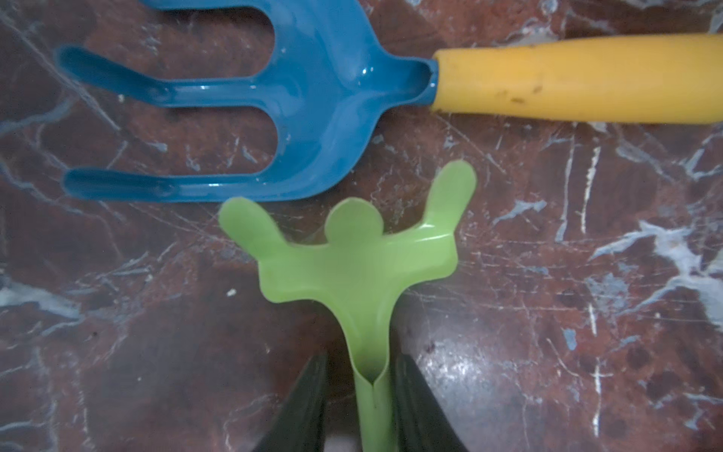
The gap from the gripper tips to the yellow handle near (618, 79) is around 0.12 meters.
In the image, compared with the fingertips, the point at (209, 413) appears lower.
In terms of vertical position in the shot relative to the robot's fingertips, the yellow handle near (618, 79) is further up.
